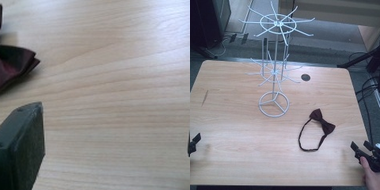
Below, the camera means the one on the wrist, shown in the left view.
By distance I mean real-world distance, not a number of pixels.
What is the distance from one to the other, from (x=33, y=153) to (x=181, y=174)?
0.077 meters

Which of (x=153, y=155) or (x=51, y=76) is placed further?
(x=51, y=76)

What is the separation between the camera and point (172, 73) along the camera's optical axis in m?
0.169

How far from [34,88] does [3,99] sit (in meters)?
0.024

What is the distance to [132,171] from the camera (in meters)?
0.129

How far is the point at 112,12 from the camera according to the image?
0.234 m

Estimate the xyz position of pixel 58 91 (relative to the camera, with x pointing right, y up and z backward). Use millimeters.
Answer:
(-26, 2, -179)

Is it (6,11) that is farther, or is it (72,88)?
(6,11)

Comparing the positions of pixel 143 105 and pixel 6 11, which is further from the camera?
pixel 6 11

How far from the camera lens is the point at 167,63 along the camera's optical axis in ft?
0.579

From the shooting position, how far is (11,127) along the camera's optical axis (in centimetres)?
8.1

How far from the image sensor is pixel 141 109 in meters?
0.154

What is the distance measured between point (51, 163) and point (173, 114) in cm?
7.8

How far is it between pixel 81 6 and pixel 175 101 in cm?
15.2

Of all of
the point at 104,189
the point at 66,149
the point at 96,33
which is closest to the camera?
the point at 104,189

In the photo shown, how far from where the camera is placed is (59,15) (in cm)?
25.0

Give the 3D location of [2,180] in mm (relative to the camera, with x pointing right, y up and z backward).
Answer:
(-26, -24, -70)

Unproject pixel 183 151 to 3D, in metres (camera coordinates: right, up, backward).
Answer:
(0.048, -0.031, -0.131)

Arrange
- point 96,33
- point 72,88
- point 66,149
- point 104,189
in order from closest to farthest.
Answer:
point 104,189, point 66,149, point 72,88, point 96,33

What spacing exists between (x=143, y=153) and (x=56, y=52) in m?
0.117

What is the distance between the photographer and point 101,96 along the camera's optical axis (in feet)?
0.550

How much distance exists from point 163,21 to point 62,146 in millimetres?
136

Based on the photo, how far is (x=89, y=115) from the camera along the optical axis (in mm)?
159
